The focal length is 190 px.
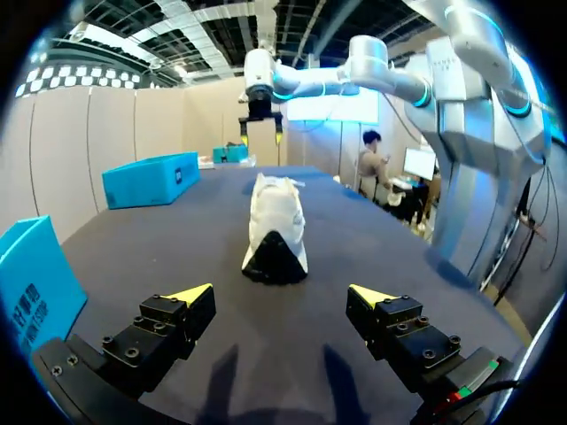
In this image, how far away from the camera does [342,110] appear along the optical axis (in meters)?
1.682

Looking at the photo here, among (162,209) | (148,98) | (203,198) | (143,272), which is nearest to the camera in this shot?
(143,272)

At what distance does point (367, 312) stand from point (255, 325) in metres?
0.140

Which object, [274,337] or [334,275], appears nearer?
[274,337]

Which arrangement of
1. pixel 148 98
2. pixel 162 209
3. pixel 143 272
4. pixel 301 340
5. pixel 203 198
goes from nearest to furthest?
pixel 301 340 < pixel 143 272 < pixel 162 209 < pixel 203 198 < pixel 148 98

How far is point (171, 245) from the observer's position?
31.1 cm

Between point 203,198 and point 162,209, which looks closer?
point 162,209

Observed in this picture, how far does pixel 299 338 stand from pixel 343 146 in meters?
2.383

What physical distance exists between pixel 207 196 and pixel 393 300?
0.609m

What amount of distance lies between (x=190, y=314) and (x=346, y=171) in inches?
96.19

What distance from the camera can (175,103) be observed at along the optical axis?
81.51 inches

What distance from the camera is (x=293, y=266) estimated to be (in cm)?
23.2

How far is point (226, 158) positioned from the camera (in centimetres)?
178.4

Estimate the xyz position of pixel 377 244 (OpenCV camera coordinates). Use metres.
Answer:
(0.187, 0.054, 0.329)

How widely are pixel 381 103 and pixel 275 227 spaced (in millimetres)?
2577

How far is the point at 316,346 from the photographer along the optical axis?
152mm

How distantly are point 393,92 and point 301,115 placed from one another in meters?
1.706

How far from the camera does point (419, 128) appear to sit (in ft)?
1.631

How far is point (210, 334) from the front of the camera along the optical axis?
0.523 ft

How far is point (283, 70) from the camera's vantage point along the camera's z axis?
51.2 cm

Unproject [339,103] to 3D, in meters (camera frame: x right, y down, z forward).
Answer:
(0.616, -1.212, 1.663)

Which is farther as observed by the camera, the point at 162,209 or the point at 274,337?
the point at 162,209

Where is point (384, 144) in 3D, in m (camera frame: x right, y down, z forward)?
(1.376, -0.965, 2.100)
